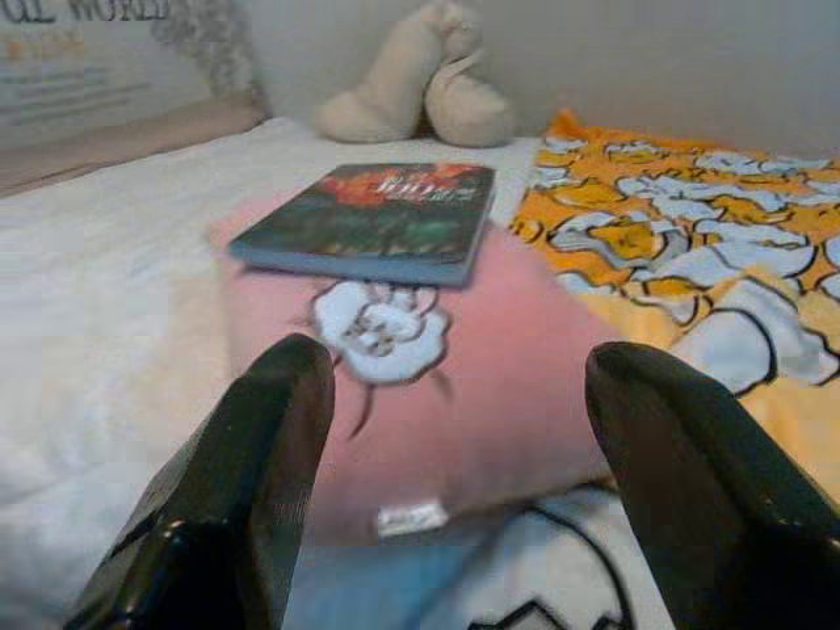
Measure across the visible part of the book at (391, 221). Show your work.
Real size ≈ 14.4 cm
Endpoints: (268, 215), (482, 226)
Apparent size = √((482 − 268)² + (226 − 215)²) = 214 px
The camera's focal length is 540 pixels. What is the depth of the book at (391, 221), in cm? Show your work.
Distance from the camera = focal length × real size / apparent size = 540 × 14.4 / 214 = 36.3 cm
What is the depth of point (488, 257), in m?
0.330
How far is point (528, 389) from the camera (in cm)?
26.2
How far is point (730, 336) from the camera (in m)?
0.377
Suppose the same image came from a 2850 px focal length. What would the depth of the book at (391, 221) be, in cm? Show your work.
Distance from the camera = focal length × real size / apparent size = 2850 × 14.4 / 214 = 191.8 cm
